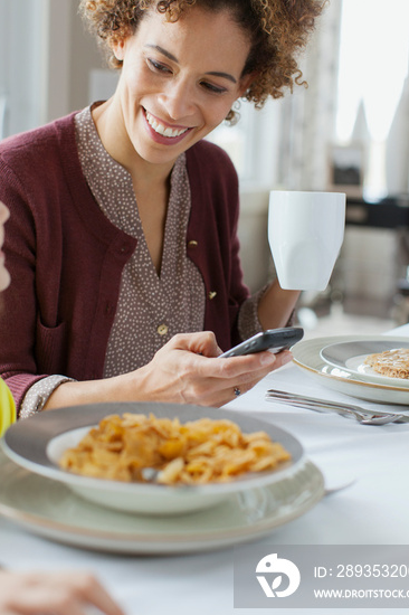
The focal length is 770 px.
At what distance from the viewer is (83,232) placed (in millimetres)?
1423

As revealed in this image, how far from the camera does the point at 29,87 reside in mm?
2296

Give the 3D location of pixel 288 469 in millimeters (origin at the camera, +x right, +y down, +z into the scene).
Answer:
(67, 128, 616)

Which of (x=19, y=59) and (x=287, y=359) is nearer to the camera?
(x=287, y=359)

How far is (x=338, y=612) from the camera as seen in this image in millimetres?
558

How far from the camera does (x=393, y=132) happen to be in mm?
5472

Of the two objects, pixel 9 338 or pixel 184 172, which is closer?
pixel 9 338

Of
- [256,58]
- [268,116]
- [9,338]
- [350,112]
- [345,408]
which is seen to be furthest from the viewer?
[350,112]

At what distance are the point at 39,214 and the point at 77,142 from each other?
0.21 metres

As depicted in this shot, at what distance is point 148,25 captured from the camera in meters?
1.37

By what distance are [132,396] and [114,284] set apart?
0.39 metres

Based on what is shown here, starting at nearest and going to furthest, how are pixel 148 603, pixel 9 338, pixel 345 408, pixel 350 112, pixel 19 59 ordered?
1. pixel 148 603
2. pixel 345 408
3. pixel 9 338
4. pixel 19 59
5. pixel 350 112

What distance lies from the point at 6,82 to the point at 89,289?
3.66 ft

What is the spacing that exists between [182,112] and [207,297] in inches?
17.9

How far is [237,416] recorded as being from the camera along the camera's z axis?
761 mm

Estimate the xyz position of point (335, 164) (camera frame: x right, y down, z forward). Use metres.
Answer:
(0.86, -0.93, 5.01)

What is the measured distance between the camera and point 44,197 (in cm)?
137

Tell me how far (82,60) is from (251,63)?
977mm

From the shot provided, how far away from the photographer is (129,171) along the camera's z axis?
1.52 meters

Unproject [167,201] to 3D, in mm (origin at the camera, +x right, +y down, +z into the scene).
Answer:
(-80, -225, 1627)

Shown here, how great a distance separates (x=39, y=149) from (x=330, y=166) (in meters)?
3.77

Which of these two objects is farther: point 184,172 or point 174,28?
point 184,172

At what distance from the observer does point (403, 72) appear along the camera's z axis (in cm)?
537
